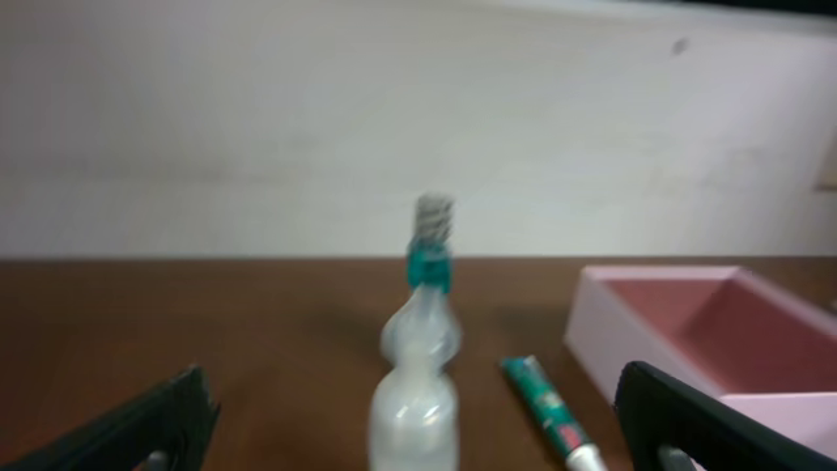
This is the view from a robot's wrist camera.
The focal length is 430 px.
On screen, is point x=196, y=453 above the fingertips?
No.

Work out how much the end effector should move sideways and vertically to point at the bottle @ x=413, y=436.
Translate 0 cm left and 10 cm down.

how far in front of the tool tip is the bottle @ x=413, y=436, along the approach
7 cm more.

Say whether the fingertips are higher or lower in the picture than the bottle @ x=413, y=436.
In the picture, the fingertips appear higher than the bottle @ x=413, y=436.

